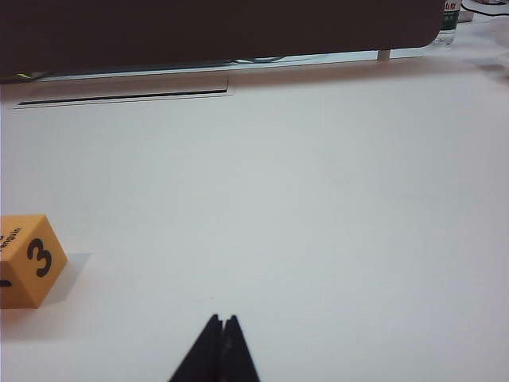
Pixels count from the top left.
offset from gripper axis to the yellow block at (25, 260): left: 15.8 cm; down: 9.4 cm
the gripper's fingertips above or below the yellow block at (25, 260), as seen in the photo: below
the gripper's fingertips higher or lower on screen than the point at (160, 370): higher
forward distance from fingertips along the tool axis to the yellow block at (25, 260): 12.6 cm
